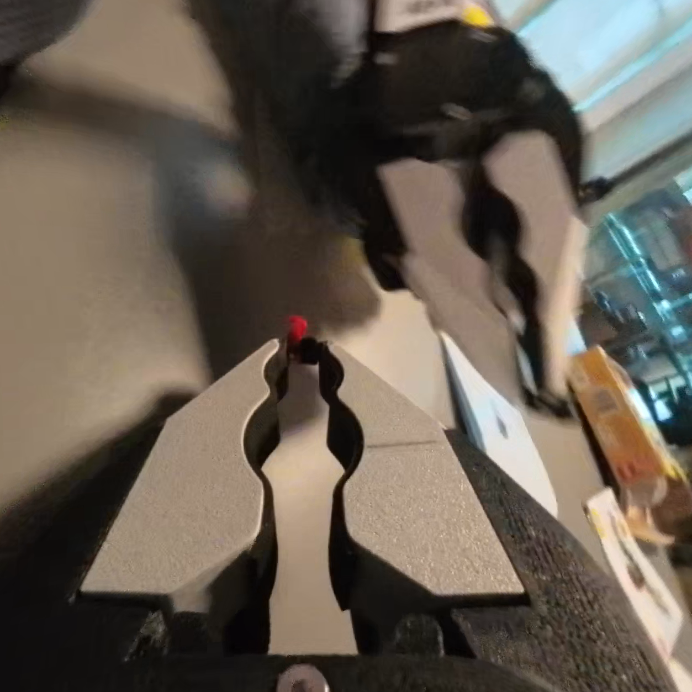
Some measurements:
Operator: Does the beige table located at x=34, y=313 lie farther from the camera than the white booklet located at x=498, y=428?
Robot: no
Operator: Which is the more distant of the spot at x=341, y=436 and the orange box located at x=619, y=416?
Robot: the orange box located at x=619, y=416
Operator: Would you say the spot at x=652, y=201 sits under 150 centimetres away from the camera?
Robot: no
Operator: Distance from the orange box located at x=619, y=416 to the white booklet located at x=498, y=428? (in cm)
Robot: 27.8 centimetres
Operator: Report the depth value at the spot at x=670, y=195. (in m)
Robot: 3.496 metres
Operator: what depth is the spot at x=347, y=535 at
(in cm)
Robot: 7.0 centimetres
